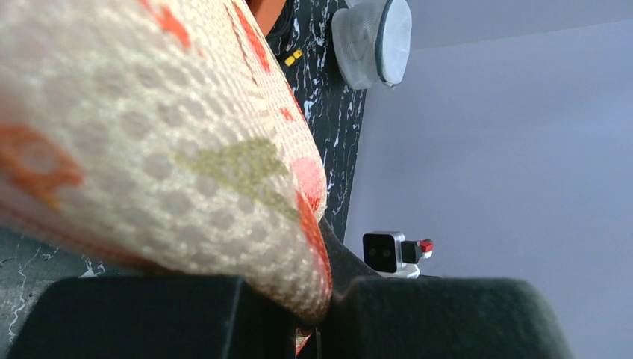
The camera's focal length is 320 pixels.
### what depth is the surface at (x=493, y=62) at
around 73.9cm

### What's the depth of the surface at (x=601, y=321) in this frame?
around 53.1cm

### What's the difference between how far the surface at (x=558, y=26) is and how far the surface at (x=40, y=264) is from the camera?
around 44.0cm

### Give me the depth of the surface at (x=561, y=290).
around 56.6cm

### Please report the distance between the lens and the surface at (x=24, y=69).
around 3.7cm

### Camera distance of the surface at (x=478, y=152)?
around 70.0cm

### I'm wondering how far the surface at (x=558, y=26) is from the surface at (x=24, y=69).
around 92.4cm

